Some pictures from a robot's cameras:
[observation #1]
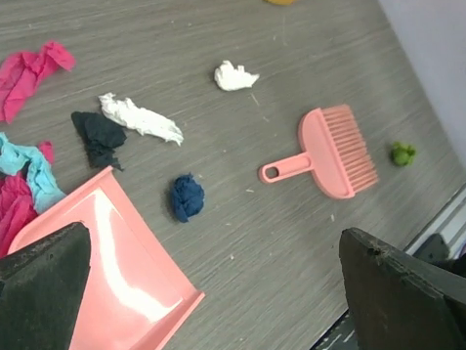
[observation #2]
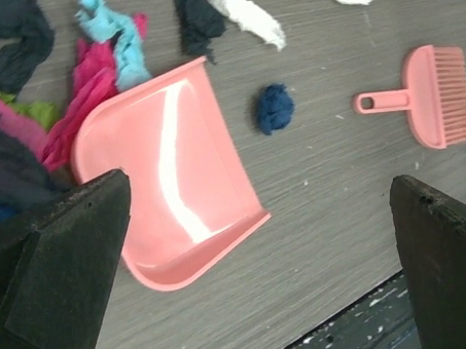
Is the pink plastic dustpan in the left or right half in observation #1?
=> left
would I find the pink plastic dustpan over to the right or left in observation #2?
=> left
